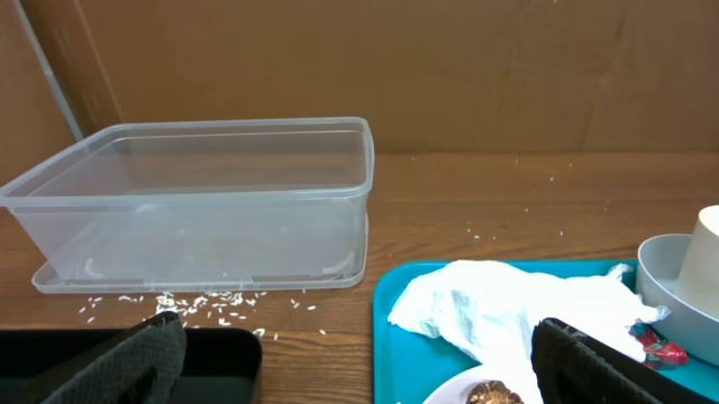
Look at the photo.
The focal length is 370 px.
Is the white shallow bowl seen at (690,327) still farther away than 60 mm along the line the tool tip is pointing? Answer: Yes.
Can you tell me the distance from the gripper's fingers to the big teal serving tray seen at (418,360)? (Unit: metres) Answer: 0.197
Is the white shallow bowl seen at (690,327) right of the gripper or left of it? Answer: right
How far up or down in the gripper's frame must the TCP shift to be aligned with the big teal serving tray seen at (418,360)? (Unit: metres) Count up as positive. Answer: -0.151
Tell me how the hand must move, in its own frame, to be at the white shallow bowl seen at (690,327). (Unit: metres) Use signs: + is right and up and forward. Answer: (0.229, -0.116, 0.118)
